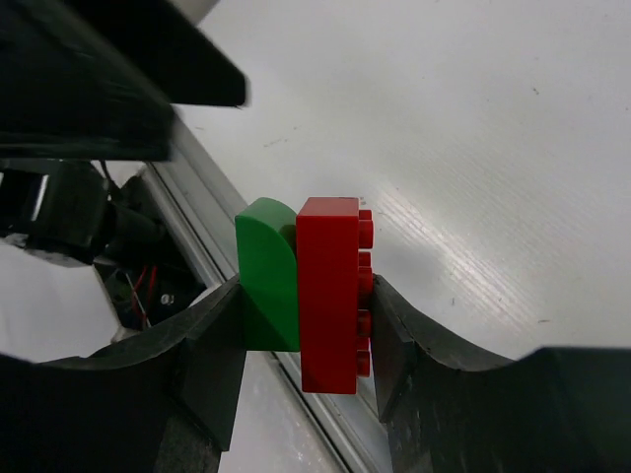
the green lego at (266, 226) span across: 1.9 cm.
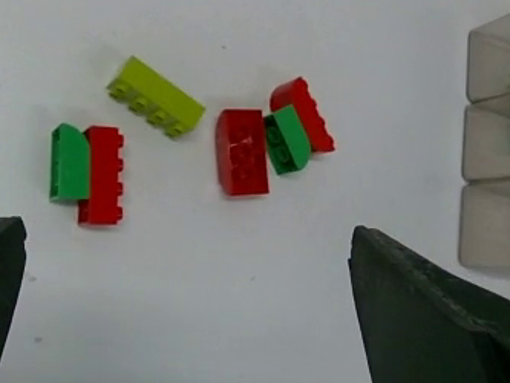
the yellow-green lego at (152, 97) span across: 2.9 cm.
